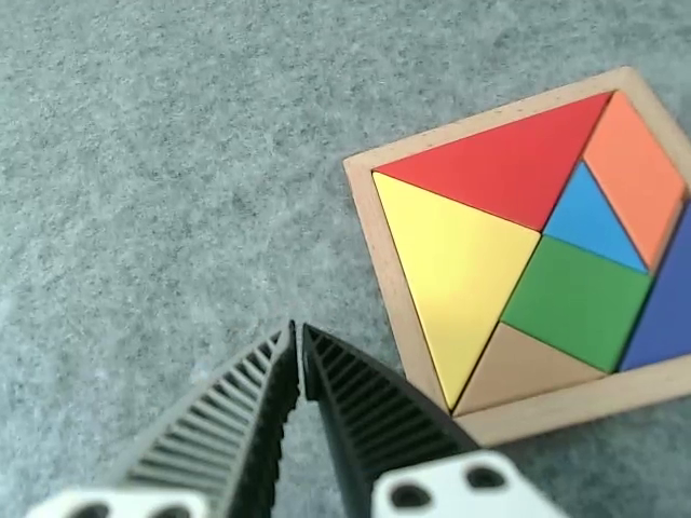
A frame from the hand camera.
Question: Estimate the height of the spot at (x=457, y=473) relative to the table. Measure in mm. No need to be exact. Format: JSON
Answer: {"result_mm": 89}

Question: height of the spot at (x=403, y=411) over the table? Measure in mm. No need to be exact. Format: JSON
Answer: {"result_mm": 76}

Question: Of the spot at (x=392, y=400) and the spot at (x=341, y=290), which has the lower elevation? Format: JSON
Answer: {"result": "spot at (x=341, y=290)"}

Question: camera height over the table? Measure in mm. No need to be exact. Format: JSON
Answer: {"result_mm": 172}

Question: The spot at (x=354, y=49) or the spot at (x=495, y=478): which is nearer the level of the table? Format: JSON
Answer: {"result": "spot at (x=354, y=49)"}

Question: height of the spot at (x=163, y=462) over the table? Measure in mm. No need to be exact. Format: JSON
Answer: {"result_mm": 92}

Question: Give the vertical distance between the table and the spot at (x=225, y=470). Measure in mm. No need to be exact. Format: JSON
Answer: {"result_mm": 92}

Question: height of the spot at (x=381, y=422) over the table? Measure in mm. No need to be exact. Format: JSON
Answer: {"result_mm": 79}

